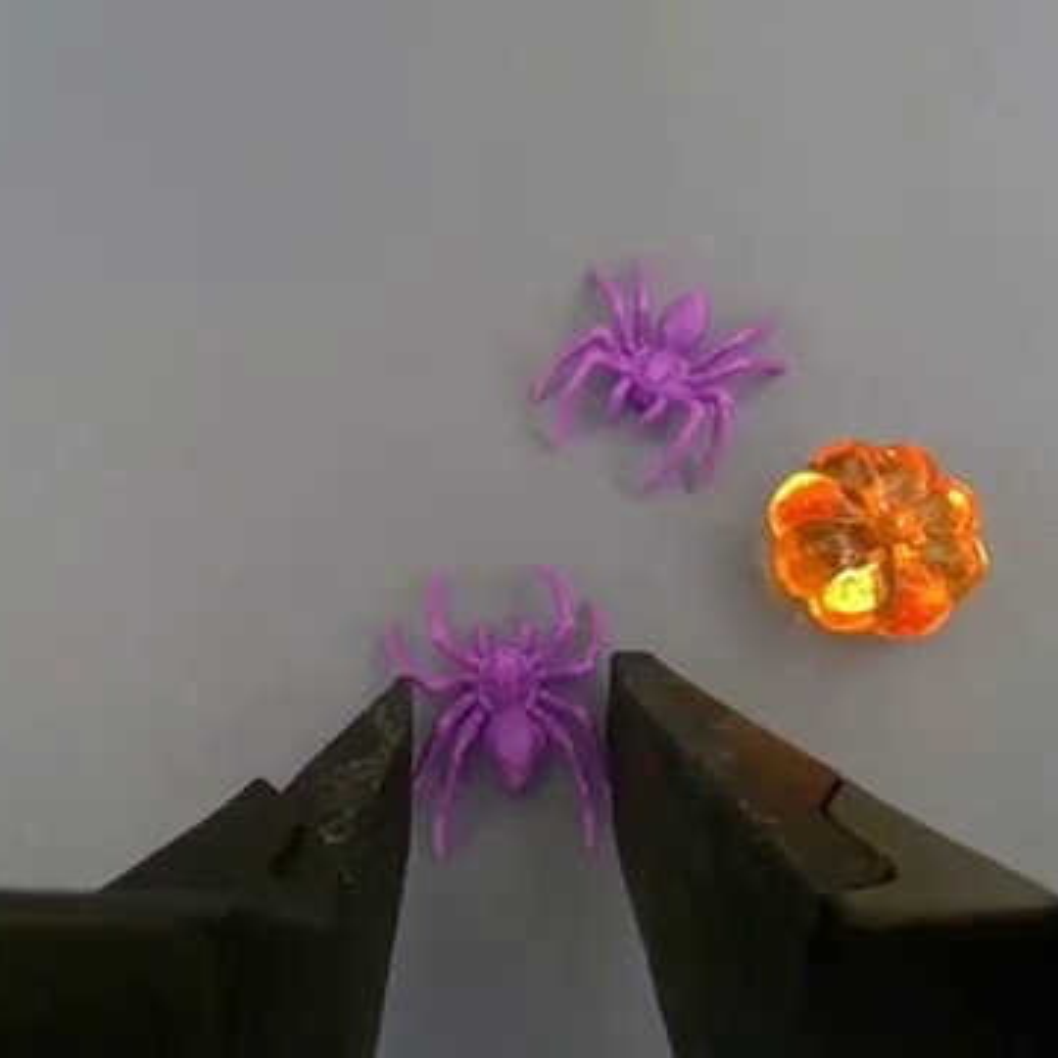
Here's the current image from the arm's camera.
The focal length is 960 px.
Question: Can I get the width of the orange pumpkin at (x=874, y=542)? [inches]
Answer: Close to 0.9in.

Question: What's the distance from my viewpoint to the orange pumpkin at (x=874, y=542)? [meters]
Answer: It's roughly 0.107m from the lens.

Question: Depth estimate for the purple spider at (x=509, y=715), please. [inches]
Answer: 4.3in, roughly.

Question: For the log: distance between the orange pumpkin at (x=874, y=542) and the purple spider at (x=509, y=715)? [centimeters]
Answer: I get 4.6cm.

